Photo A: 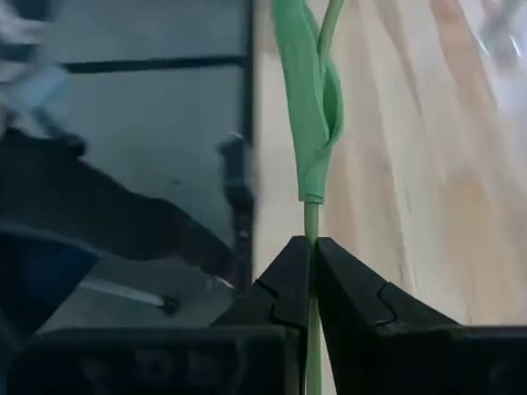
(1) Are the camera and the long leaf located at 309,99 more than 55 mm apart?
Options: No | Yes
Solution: Yes
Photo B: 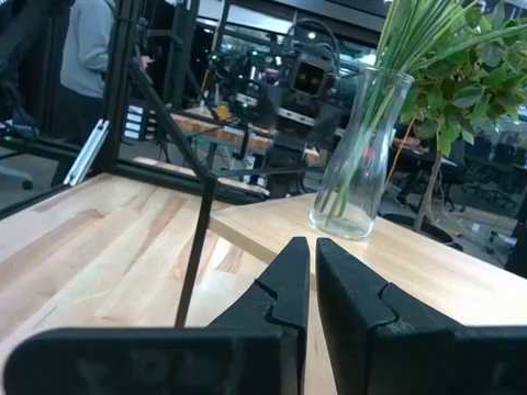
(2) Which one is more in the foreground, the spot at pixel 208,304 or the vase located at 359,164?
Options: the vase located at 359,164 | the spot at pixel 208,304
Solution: the vase located at 359,164
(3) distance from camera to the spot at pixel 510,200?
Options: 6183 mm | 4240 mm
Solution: 4240 mm
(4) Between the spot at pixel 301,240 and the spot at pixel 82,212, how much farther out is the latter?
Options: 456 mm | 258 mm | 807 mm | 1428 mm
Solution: 456 mm
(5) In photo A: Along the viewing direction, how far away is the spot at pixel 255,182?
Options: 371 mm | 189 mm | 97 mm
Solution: 371 mm
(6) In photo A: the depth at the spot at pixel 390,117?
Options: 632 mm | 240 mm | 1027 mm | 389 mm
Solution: 389 mm
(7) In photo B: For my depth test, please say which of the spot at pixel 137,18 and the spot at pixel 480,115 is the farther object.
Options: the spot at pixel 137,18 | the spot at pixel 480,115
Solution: the spot at pixel 137,18
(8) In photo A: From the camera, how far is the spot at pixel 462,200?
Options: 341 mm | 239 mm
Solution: 341 mm
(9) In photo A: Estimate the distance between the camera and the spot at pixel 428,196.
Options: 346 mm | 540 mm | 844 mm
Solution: 346 mm
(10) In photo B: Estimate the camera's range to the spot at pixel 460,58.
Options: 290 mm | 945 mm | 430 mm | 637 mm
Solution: 430 mm
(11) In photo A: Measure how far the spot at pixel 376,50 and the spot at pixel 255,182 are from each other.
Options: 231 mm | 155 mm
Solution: 231 mm
